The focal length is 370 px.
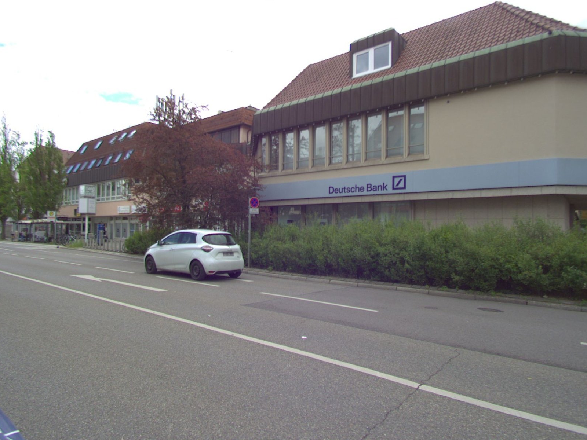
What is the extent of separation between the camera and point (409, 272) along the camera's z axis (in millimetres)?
10449

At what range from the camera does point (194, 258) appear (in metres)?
10.7

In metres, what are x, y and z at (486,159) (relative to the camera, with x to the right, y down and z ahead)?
(7.32, -2.25, 14.38)

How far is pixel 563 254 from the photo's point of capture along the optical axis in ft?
26.6

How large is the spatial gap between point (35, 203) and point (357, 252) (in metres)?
40.0

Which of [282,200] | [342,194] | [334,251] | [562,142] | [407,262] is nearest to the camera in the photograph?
[407,262]

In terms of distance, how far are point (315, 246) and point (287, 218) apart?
9.27 m

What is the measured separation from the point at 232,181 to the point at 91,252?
594 inches

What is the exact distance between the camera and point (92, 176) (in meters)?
43.0

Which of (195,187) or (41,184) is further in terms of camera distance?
(41,184)

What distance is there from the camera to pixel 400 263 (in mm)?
10234

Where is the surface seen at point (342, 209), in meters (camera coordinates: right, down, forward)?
(2.58, -0.52, 19.72)

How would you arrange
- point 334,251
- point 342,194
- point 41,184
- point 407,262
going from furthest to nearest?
point 41,184 → point 342,194 → point 334,251 → point 407,262

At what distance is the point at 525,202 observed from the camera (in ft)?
47.1

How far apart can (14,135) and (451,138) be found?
176 feet

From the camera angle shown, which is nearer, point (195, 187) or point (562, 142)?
point (562, 142)

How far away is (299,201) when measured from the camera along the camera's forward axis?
64.6 ft

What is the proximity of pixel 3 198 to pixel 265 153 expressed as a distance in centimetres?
4324

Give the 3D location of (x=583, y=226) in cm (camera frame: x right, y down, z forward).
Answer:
(674, 14, 894)

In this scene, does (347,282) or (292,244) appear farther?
(292,244)

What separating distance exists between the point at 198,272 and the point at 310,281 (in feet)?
11.4

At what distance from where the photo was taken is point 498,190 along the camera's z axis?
1412cm

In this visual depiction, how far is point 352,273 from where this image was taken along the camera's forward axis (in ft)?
41.8
